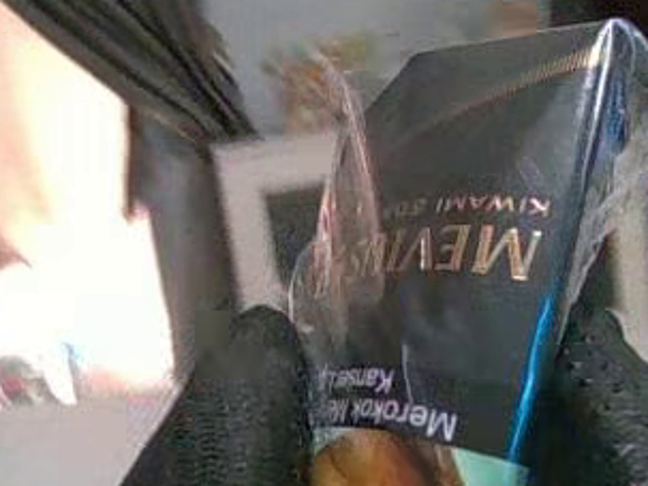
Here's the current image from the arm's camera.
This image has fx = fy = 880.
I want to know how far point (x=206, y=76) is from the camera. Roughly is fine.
55 inches.
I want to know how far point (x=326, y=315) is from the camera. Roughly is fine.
4 inches.
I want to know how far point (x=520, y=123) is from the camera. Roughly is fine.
4 inches.
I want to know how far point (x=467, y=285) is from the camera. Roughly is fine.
3 inches.
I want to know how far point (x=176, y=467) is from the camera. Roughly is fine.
3 inches.
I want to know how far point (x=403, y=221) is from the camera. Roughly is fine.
4 inches.
